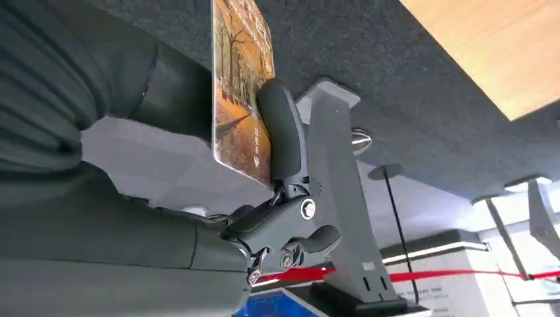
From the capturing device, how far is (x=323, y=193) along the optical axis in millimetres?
1191

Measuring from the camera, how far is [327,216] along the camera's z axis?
1146 mm
